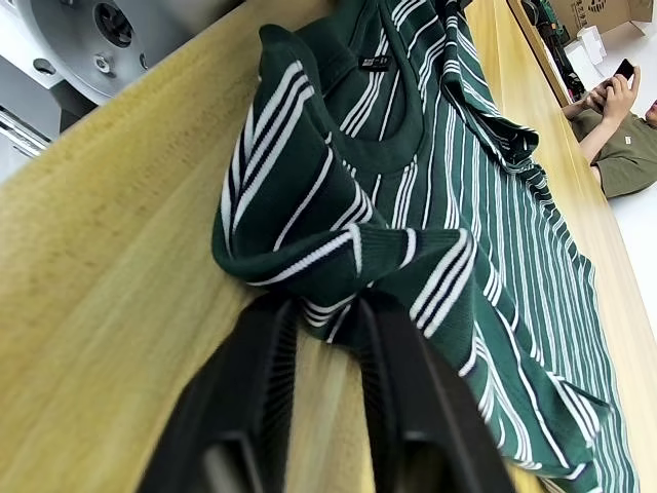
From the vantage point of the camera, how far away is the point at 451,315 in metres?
0.10

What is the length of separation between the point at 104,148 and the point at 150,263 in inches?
1.32

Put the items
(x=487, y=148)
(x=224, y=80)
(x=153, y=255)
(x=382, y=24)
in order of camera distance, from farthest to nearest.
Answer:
1. (x=487, y=148)
2. (x=382, y=24)
3. (x=224, y=80)
4. (x=153, y=255)

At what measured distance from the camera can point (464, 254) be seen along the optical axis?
101 mm

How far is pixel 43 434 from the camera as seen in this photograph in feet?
0.20

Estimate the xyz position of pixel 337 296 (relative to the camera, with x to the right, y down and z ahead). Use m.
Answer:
(0.002, 0.009, 0.090)

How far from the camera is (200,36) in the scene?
0.12m

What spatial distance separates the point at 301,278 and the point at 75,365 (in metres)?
0.05

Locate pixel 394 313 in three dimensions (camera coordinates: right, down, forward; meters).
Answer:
(0.018, 0.013, 0.085)

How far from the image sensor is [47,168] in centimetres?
7.4

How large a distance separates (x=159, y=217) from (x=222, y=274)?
23mm

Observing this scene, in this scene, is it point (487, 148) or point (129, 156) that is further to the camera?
point (487, 148)

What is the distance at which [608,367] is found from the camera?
32.8 cm

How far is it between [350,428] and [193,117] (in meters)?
0.12

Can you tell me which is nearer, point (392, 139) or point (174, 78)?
point (174, 78)

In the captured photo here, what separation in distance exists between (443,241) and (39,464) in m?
0.11

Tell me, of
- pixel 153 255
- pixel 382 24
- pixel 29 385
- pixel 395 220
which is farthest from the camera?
pixel 382 24

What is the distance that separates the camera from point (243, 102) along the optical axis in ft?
0.39

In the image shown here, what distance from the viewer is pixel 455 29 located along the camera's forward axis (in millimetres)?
269

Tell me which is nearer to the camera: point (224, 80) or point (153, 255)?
point (153, 255)

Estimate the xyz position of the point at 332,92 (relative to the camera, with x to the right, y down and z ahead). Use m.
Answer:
(0.001, -0.083, 0.148)

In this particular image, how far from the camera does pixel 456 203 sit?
0.655 ft

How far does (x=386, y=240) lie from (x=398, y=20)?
0.731 ft
